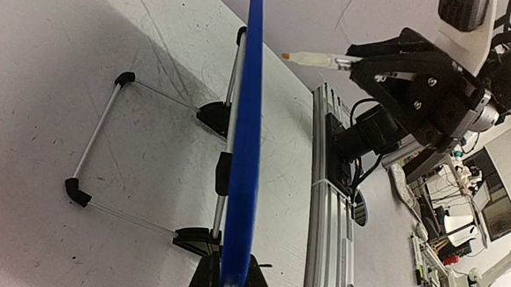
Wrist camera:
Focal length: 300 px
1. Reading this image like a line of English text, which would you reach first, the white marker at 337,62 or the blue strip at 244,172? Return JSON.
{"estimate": "the blue strip"}
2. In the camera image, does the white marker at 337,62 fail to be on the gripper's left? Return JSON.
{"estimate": "yes"}
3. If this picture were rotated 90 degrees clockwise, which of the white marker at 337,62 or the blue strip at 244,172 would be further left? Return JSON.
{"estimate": "the blue strip"}
